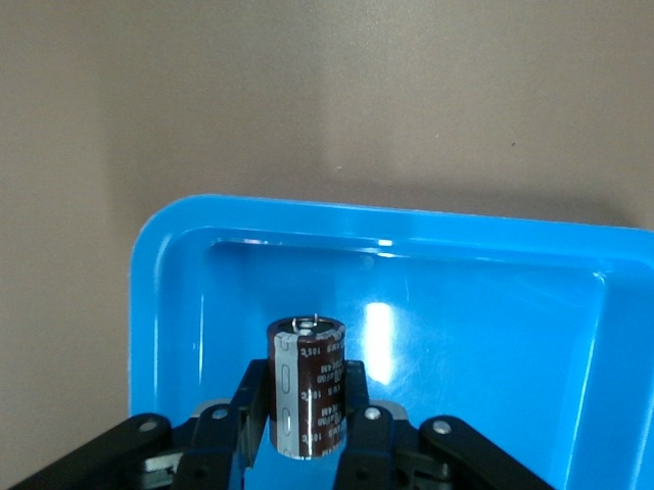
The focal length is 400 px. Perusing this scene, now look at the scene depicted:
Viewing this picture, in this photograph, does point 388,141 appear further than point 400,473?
Yes

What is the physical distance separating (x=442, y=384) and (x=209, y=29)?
0.219 meters

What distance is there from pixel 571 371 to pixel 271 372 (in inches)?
6.86

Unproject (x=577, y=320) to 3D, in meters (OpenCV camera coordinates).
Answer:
(0.135, 0.039, 0.214)

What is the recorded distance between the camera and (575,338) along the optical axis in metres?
0.216

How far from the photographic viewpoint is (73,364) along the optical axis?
213 millimetres

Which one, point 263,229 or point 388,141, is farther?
point 388,141

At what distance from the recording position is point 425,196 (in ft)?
0.668

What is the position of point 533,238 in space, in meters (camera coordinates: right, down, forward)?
(0.090, -0.005, 0.174)

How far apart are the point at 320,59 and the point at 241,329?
0.143 meters

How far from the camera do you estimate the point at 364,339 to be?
21.3 cm

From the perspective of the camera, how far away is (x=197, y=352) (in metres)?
0.209

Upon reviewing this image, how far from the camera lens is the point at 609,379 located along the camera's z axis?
0.210 metres

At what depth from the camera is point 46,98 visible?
0.192 meters

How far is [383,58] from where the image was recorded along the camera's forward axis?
0.193 m

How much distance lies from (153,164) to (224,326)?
9.0 cm

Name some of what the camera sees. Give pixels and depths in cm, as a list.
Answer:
- tray floor (491, 337): 21.4 cm
- electrolytic capacitor (308, 358): 13.7 cm

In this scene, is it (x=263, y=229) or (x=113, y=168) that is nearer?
(x=263, y=229)
